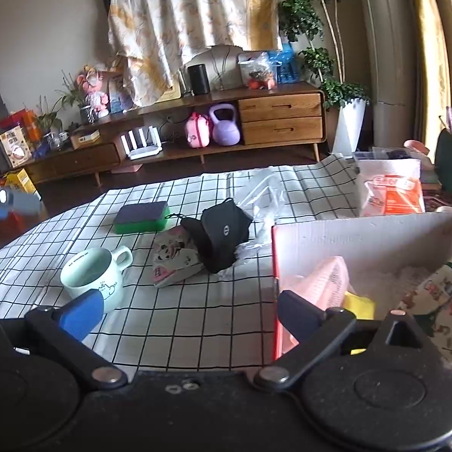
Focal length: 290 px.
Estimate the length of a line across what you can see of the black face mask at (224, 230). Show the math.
Real span ≈ 9.1 cm
Endpoints: (196, 247), (249, 216)
Span in pixels = √((249 − 196)² + (247 − 216)²) = 61 px
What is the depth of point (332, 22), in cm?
125.8
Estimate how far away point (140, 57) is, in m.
1.628
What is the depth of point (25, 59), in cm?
179.9
